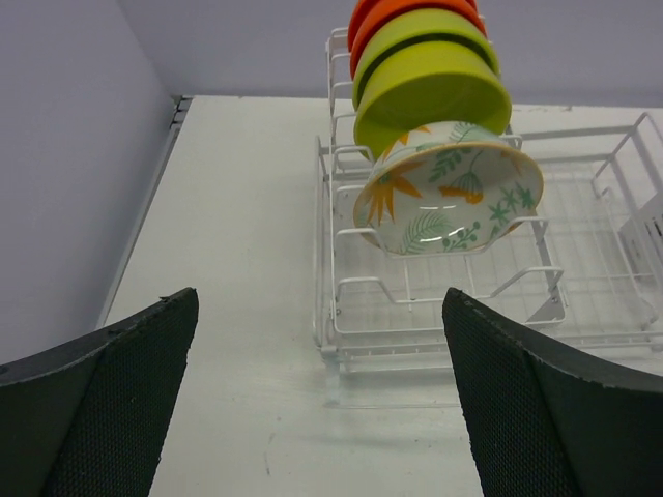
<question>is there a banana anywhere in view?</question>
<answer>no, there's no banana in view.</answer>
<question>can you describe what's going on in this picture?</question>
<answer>a white wire dish rack stands on a pale surface, holding a row of orange and green bowls plus a white one with a leaf and flower pattern. two dark gripper fingers reach in from the bottom of the view, and there's a plain greyish wall behind.</answer>
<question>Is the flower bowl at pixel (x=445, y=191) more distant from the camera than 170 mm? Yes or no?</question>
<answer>yes</answer>
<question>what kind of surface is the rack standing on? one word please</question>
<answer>table</answer>
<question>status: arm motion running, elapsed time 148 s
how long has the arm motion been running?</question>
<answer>it's been running for 148 s.</answer>
